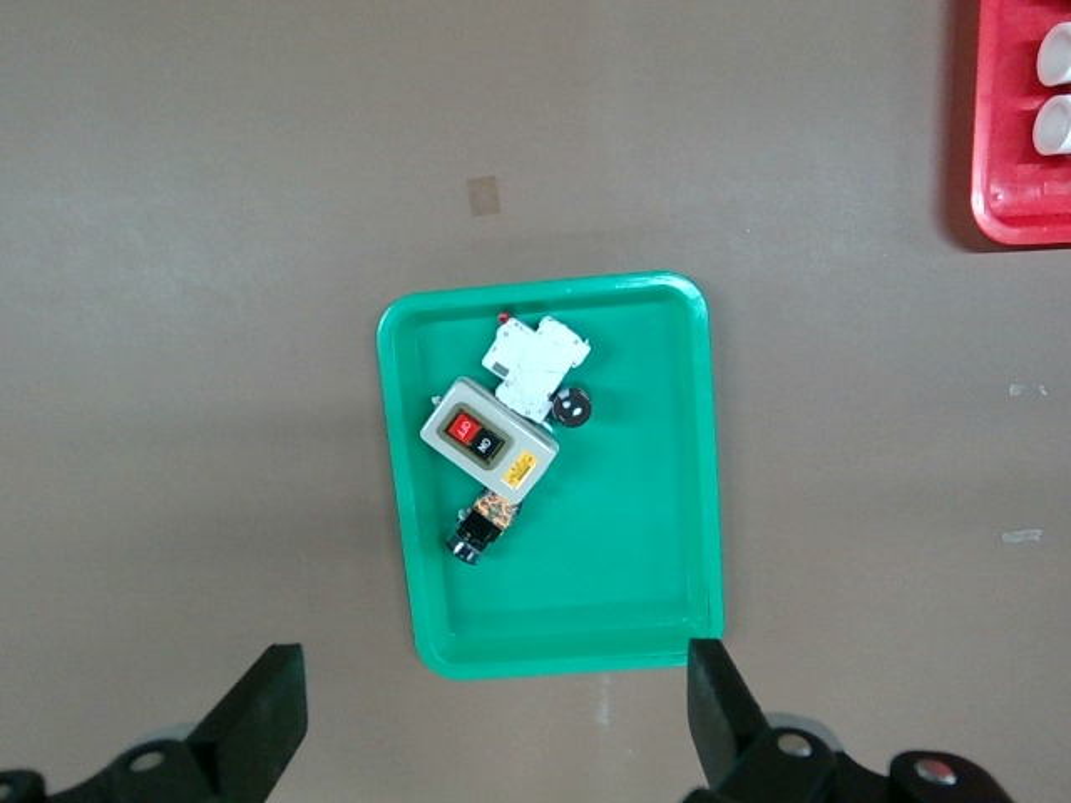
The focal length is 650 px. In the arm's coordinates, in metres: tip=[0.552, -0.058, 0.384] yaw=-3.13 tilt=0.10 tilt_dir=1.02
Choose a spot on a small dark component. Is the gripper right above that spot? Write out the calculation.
Small dark component: at (571, 409)
Where the gripper would land: (550, 414)
Error right in the image ≈ 0.016 m
Error up in the image ≈ 0.004 m
Image right, in the arm's axes = (cos(yaw), sin(yaw)) = (cos(-3.13), sin(-3.13)) = (-1.000, -0.012)
Image up, in the arm's axes = (-sin(yaw), cos(yaw)) = (0.012, -1.000)
Move = error right × image right + error up × image up = 0.016 × (-1.000, -0.012) + 0.004 × (0.012, -1.000) = (-0.016, -0.004) m
New position = tip + move = (0.552, -0.058) + (-0.016, -0.004) = (0.536, -0.062) m
Length of the move = √((-0.016)² + (-0.004)²) = 0.016 m
Lined up (within 0.02 m)? 0.016 < 0.02, so yes
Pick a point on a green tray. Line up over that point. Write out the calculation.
Green tray: at (599, 581)
Where the gripper would land: (550, 414)
Error right in the image ≈ 0.039 m
Error up in the image ≈ -0.158 m
Image right, in the arm's axes = (cos(yaw), sin(yaw)) = (cos(-3.13), sin(-3.13)) = (-1.000, -0.012)
Image up, in the arm's axes = (-sin(yaw), cos(yaw)) = (0.012, -1.000)
Move = error right × image right + error up × image up = 0.039 × (-1.000, -0.012) + (-0.158) × (0.012, -1.000) = (-0.041, 0.158) m
New position = tip + move = (0.552, -0.058) + (-0.041, 0.158) = (0.511, 0.100) m
Length of the move = √((-0.041)² + 0.158²) = 0.163 m
Lined up to begin with (within 0.02 m)? 0.163 ≥ 0.02, so no
